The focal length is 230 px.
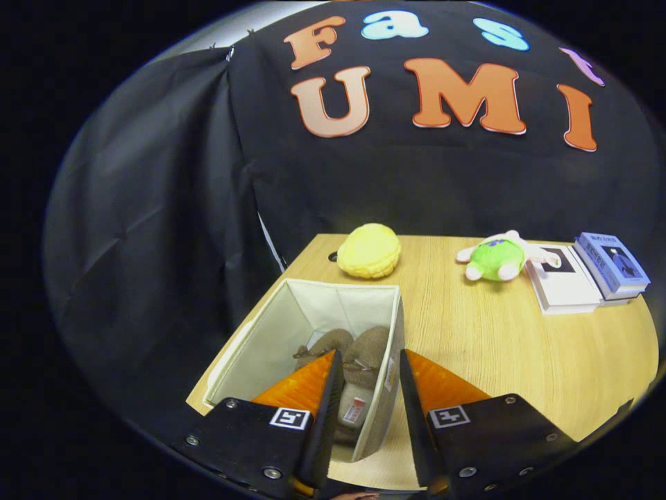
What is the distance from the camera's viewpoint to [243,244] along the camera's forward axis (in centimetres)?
94.7

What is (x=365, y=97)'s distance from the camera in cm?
58.5

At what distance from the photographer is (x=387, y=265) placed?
1.724ft

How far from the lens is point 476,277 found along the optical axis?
0.428 meters

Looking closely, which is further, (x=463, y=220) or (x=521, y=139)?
(x=463, y=220)

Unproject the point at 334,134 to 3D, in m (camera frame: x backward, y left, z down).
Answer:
(-0.724, 0.014, -0.476)

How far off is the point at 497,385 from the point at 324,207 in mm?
902

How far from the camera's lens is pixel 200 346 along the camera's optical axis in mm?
803

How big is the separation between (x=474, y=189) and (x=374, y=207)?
0.375 meters

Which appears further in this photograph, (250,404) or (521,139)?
(521,139)

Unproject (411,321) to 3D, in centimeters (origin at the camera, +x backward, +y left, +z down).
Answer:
(-42.8, -15.7, 16.9)

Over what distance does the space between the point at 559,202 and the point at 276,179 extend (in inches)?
43.98

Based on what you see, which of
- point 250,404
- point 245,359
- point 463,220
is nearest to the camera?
point 250,404

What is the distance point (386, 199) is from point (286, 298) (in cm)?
58.2

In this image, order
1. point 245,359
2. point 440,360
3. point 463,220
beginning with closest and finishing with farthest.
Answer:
point 245,359 → point 440,360 → point 463,220

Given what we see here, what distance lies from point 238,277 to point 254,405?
96.2 cm

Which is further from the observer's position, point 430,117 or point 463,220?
point 463,220

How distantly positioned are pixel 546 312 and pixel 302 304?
1.669 feet

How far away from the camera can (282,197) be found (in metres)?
0.982

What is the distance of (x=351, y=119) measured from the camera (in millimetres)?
662

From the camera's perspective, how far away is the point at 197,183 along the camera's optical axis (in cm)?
77.5

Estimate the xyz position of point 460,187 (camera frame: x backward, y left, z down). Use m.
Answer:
(-0.632, -0.407, -0.240)

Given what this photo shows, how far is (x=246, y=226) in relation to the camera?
0.956 metres
